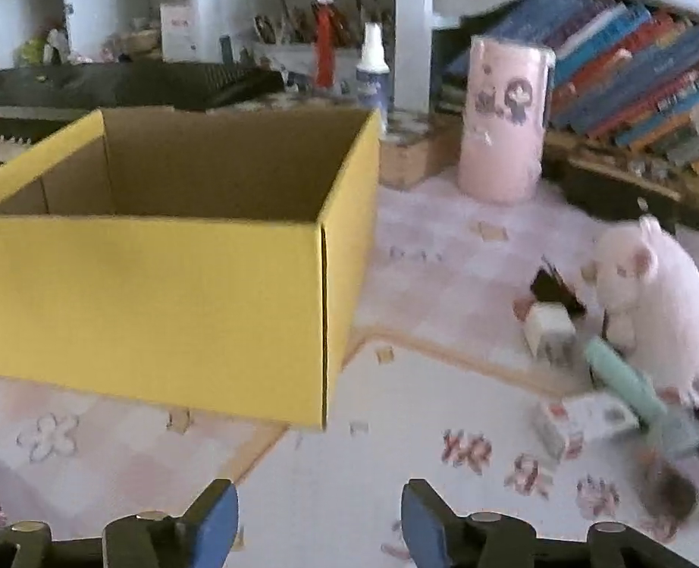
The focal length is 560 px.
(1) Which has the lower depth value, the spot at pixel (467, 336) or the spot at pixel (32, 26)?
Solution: Between the spot at pixel (467, 336) and the spot at pixel (32, 26), the one that comes first in depth is the spot at pixel (467, 336).
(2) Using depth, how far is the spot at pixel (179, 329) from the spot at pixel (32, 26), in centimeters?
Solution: From the spot at pixel (179, 329) to the spot at pixel (32, 26) it is 143.9 cm.
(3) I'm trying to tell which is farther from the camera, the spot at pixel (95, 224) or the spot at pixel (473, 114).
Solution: Seen from the camera, of the spot at pixel (95, 224) and the spot at pixel (473, 114) the further one is the spot at pixel (473, 114).
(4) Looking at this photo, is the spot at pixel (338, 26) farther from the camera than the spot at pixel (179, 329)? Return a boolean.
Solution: True
